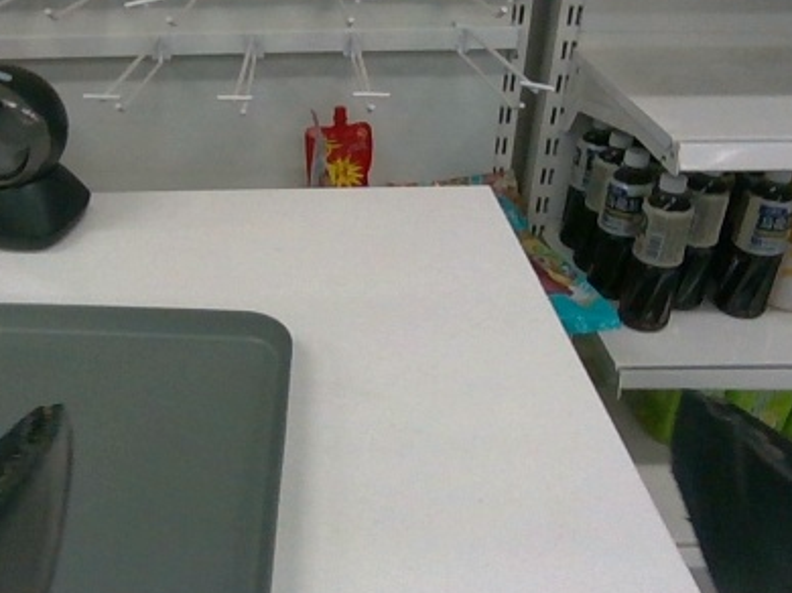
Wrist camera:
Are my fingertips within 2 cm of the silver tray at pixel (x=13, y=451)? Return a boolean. false
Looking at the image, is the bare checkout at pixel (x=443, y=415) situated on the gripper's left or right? right
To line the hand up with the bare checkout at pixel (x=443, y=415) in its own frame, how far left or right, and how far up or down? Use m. 0.074 m right and 0.258 m down
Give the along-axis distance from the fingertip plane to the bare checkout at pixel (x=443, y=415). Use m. 0.288 m
